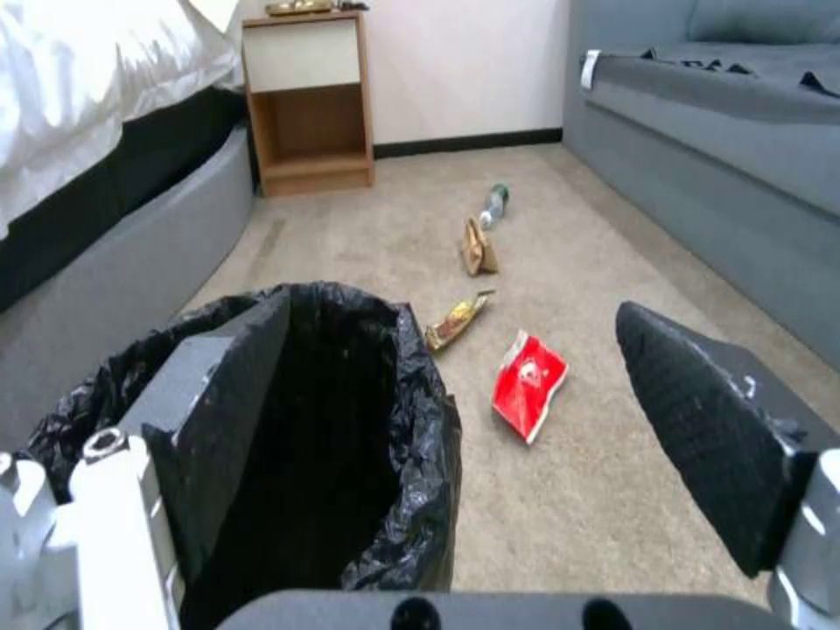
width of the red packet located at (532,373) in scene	0.09 m
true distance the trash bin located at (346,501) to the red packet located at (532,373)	0.37 m
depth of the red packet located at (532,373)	0.67 m
